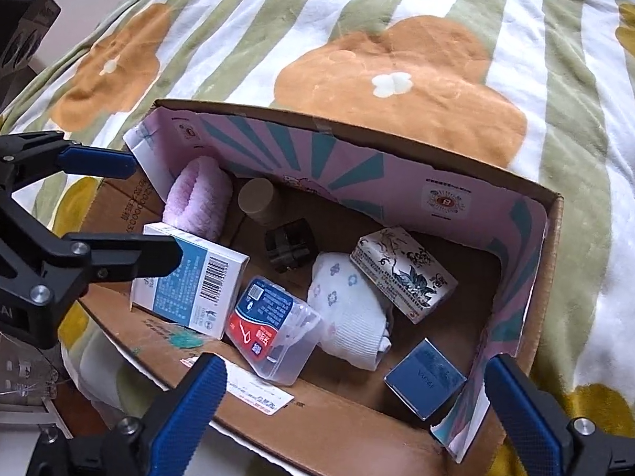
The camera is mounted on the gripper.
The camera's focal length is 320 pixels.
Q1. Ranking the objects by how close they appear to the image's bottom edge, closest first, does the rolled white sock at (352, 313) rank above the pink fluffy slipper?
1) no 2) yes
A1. 2

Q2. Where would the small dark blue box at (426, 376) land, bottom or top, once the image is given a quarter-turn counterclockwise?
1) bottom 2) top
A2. 2

